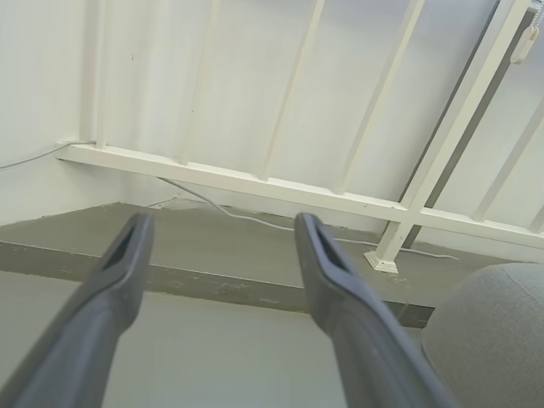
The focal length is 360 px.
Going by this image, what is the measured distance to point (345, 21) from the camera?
3.074 feet

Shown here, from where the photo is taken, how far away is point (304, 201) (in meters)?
0.871

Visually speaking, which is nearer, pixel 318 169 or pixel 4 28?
pixel 4 28

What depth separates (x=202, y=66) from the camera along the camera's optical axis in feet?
2.251

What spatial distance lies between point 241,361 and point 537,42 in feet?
3.403

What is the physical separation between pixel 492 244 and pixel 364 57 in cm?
75.6

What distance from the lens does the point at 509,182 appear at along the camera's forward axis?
3.178 feet

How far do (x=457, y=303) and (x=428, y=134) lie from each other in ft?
2.008

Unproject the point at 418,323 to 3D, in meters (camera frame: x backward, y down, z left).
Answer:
(-0.937, 0.295, -0.357)

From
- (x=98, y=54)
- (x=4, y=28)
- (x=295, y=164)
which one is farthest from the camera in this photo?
(x=295, y=164)

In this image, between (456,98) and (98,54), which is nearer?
(98,54)

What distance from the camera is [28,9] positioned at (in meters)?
0.534

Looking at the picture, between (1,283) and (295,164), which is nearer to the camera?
(1,283)

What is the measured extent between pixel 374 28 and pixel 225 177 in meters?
0.559

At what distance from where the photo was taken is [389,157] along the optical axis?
1152 mm

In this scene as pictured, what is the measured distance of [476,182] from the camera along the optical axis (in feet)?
3.702

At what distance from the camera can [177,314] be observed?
0.730 m

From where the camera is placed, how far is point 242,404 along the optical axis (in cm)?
60.5

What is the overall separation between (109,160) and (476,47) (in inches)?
39.30

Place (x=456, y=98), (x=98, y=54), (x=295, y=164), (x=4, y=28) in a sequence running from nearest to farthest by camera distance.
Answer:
(x=4, y=28) < (x=98, y=54) < (x=456, y=98) < (x=295, y=164)

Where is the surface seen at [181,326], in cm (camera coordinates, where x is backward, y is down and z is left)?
(-70.7, 25.2, 18.5)

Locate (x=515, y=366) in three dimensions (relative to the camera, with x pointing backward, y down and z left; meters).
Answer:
(-0.552, 0.232, -0.345)

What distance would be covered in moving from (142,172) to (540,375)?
0.756 meters
